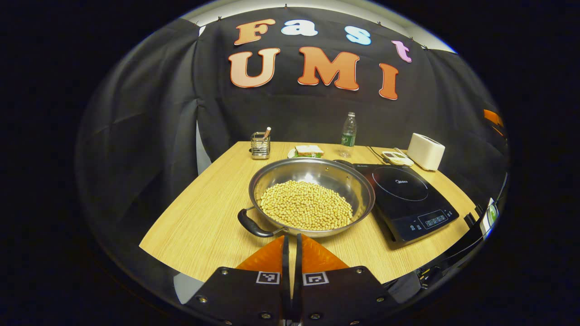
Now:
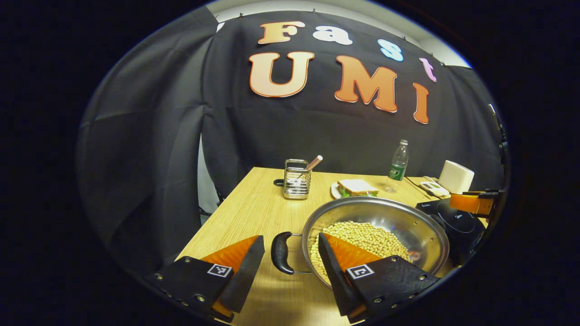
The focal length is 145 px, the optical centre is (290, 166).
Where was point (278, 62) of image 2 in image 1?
[251, 59]
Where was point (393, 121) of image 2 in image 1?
[357, 98]
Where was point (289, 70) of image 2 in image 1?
[260, 65]
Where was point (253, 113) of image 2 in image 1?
[235, 101]
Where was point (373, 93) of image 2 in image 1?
[333, 75]
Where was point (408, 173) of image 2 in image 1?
[376, 144]
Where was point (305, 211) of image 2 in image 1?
[262, 166]
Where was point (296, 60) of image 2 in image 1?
[265, 56]
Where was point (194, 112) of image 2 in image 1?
[189, 105]
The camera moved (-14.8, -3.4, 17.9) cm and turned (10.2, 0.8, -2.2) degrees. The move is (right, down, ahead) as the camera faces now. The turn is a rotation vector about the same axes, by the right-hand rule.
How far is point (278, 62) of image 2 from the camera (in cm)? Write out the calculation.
Same point in image 1: (251, 59)
Lens distortion: too large to triangulate
Estimated depth ≈ 50.2 cm
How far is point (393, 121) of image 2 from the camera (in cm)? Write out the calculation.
Same point in image 1: (357, 98)
Lens distortion: too large to triangulate
Estimated depth ≈ 56.9 cm
